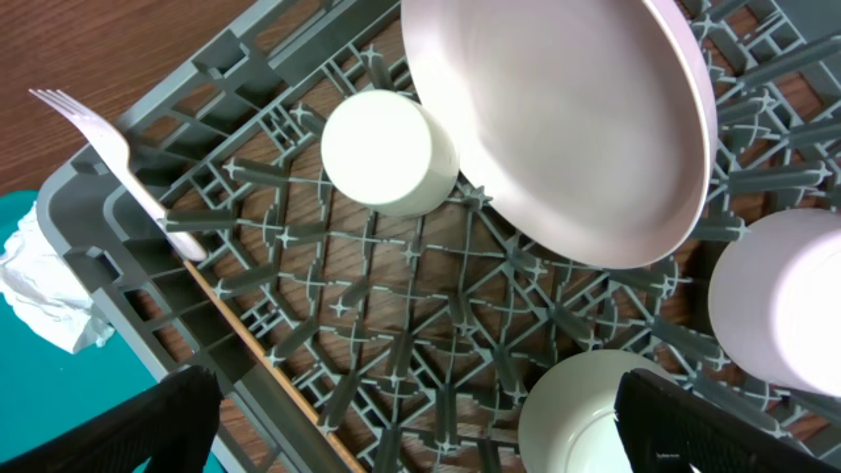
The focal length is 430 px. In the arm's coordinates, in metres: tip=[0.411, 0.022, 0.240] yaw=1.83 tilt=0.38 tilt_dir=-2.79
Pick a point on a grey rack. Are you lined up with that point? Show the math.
Grey rack: pixel (434, 302)
Going straight down, the gripper lands at: (429, 263)
Gap right in the image ~ 0.004 m
Gap up in the image ~ -0.031 m
Image right, in the arm's axes = (cos(yaw), sin(yaw)) = (cos(1.83), sin(1.83)) = (-0.256, 0.967)
Image up, in the arm's axes = (-sin(yaw), cos(yaw)) = (-0.967, -0.256)
Move = gap right * image right + gap up * image up = 0.004 * (-0.256, 0.967) + (-0.031) * (-0.967, -0.256) = (0.029, 0.012) m
Goal = tip + move = (0.411, 0.022) + (0.029, 0.012) = (0.440, 0.034) m
Distance to move = sqrt(0.029**2 + 0.012**2) = 0.031 m
Lined up (within 0.02 m)? 0.031 >= 0.02, so no
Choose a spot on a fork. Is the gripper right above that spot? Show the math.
Fork: pixel (107, 145)
Going straight down, the gripper lands at: (429, 263)
Gap right in the image ~ -0.184 m
Gap up in the image ~ 0.078 m
Image right, in the arm's axes = (cos(yaw), sin(yaw)) = (cos(1.83), sin(1.83)) = (-0.256, 0.967)
Image up, in the arm's axes = (-sin(yaw), cos(yaw)) = (-0.967, -0.256)
Move = gap right * image right + gap up * image up = -0.184 * (-0.256, 0.967) + 0.078 * (-0.967, -0.256) = (-0.028, -0.198) m
Goal = tip + move = (0.411, 0.022) + (-0.028, -0.198) = (0.383, -0.176) m
Distance to move = sqrt((-0.028)**2 + (-0.198)**2) = 0.200 m
Lined up (within 0.02 m)? 0.200 >= 0.02, so no
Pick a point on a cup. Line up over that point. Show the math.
Cup: pixel (381, 150)
Going straight down, the gripper lands at: (429, 263)
Gap right in the image ~ -0.023 m
Gap up in the image ~ 0.071 m
Image right, in the arm's axes = (cos(yaw), sin(yaw)) = (cos(1.83), sin(1.83)) = (-0.256, 0.967)
Image up, in the arm's axes = (-sin(yaw), cos(yaw)) = (-0.967, -0.256)
Move = gap right * image right + gap up * image up = -0.023 * (-0.256, 0.967) + 0.071 * (-0.967, -0.256) = (-0.063, -0.040) m
Goal = tip + move = (0.411, 0.022) + (-0.063, -0.040) = (0.348, -0.018) m
Distance to move = sqrt((-0.063)**2 + (-0.040)**2) = 0.075 m
Lined up to begin with (within 0.02 m)? 0.075 >= 0.02, so no
